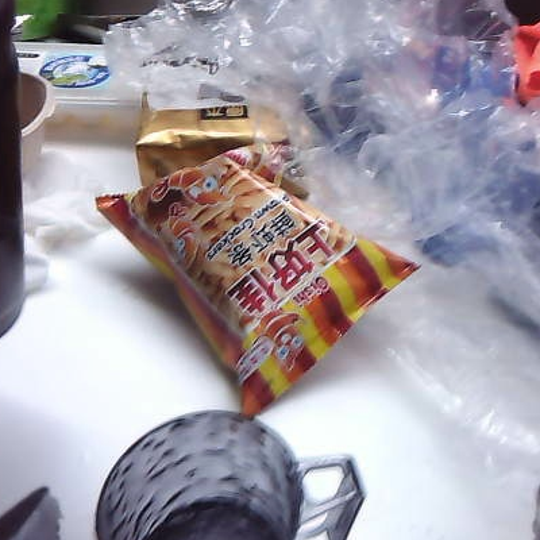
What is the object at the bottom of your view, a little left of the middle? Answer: It is a dark, see-through mug with a handle on its right side.
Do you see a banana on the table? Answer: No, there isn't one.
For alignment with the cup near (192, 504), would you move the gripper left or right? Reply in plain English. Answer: Left.
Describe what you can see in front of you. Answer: A white surface holds a red and yellow striped snack packet, with a gold-coloured package behind it. A dark see-through mug is in the foreground, and a heap of crumpled clear plastic fills the upper right. Part of a tall dark object shows along the left edge.
